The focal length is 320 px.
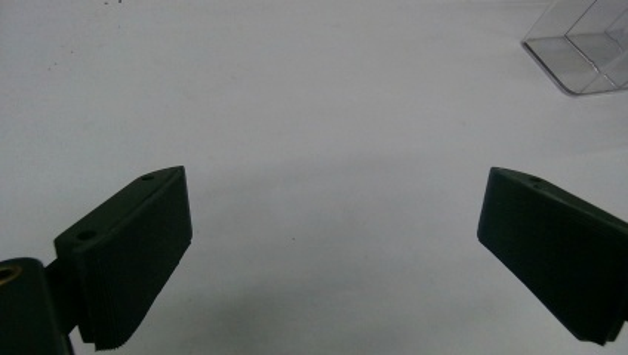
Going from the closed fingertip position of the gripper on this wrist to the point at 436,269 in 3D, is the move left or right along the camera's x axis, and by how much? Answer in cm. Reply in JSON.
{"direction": "right", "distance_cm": 4.3}

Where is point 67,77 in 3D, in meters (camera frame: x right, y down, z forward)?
(-0.127, -0.052, 0.164)

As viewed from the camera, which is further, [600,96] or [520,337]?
[600,96]

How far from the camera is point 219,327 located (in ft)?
0.380

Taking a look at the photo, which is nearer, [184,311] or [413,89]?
[184,311]

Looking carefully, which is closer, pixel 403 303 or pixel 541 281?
pixel 541 281

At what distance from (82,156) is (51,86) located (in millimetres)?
49

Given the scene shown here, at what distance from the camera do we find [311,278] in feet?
0.423

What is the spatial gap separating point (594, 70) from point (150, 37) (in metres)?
0.295

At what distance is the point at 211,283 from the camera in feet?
0.403

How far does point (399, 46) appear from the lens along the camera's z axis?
21.7 centimetres

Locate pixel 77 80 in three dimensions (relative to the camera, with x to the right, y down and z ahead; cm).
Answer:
(-12.2, -5.0, 16.5)

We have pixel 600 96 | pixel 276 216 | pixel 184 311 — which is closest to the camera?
pixel 184 311

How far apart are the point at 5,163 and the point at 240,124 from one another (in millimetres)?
100

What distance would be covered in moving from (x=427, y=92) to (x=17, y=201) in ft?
0.689

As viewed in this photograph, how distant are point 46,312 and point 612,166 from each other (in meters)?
0.254

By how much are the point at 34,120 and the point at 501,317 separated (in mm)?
224

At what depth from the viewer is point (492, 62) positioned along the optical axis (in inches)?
8.70

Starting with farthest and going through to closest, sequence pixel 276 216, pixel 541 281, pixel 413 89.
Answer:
1. pixel 413 89
2. pixel 276 216
3. pixel 541 281

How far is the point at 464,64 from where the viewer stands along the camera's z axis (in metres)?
0.216

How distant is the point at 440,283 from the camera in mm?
135

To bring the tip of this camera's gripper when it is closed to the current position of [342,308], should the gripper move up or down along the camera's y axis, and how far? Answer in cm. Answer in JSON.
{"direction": "down", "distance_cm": 4.9}

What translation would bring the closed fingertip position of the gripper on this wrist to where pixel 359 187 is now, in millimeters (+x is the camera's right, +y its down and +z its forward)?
(12, 3, 43)

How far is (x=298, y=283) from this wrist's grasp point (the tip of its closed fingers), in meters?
0.046

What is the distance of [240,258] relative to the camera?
129 millimetres

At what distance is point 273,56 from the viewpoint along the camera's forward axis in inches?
7.63

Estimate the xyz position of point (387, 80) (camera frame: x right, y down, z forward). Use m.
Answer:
(0.045, -0.060, 0.197)
